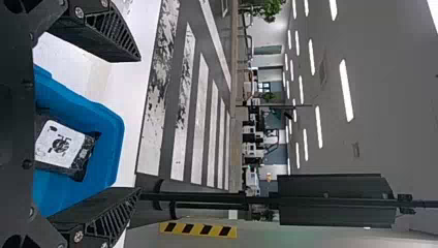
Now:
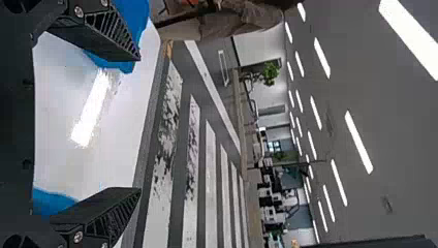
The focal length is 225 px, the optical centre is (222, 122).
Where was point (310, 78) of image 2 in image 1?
[314, 17]
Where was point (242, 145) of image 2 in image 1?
[233, 81]
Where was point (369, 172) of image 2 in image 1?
[349, 120]
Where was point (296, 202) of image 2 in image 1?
[276, 141]
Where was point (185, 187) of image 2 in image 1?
[176, 117]
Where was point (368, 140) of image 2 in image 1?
[356, 90]
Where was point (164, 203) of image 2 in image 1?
[157, 129]
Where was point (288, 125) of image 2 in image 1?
[281, 67]
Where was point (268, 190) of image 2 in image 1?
[252, 128]
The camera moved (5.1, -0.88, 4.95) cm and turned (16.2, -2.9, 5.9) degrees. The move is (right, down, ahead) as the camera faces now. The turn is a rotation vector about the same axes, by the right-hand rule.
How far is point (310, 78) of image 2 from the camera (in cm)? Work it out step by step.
In image 1: (314, 17)
Lens distortion: small
Corrected for the turn = (314, 17) rotated by (-16.2, 2.9, -5.9) degrees = (311, 77)
Shift in x = 311 − 310 = 1 px, too small to triangulate
Depth by eye ≈ 747.7 cm
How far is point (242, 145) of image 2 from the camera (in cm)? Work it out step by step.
In image 1: (233, 81)
Lens distortion: small
Corrected for the turn = (233, 81) rotated by (-16.2, 2.9, -5.9) degrees = (243, 144)
Shift in x = 243 − 242 = 1 px, too small to triangulate
Depth by eye ≈ 746.7 cm
